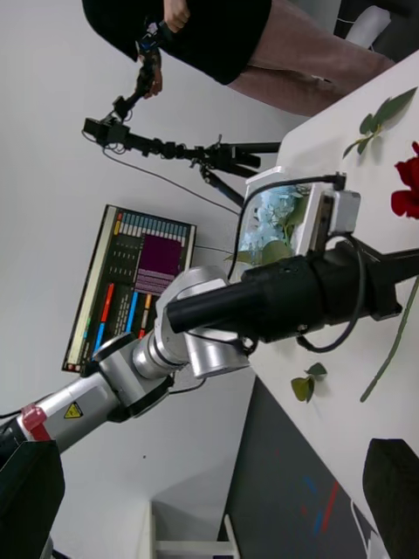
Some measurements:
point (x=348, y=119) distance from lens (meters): 0.74
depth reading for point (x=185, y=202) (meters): 2.52
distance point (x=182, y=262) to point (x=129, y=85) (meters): 1.28
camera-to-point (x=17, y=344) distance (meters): 2.39
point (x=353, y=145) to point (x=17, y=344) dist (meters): 2.46
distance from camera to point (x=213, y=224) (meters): 2.55
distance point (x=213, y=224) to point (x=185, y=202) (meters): 0.26
